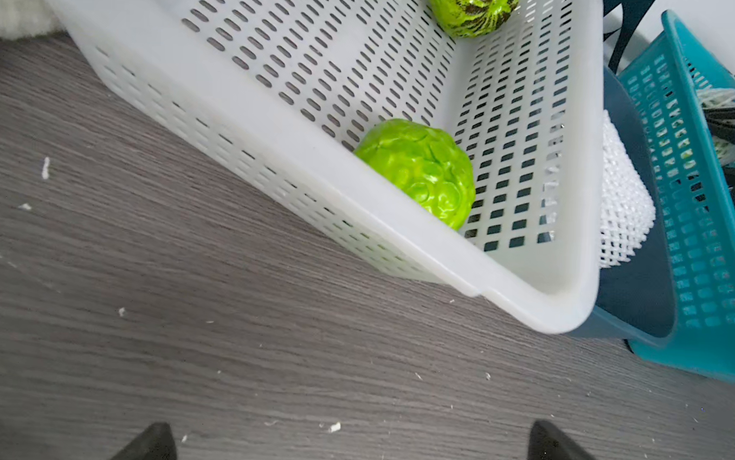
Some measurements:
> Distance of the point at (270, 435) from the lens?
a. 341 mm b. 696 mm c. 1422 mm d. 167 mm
d.
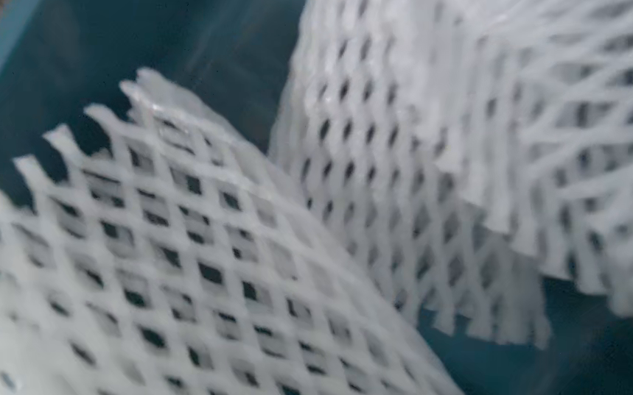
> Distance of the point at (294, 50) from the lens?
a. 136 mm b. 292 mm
a.
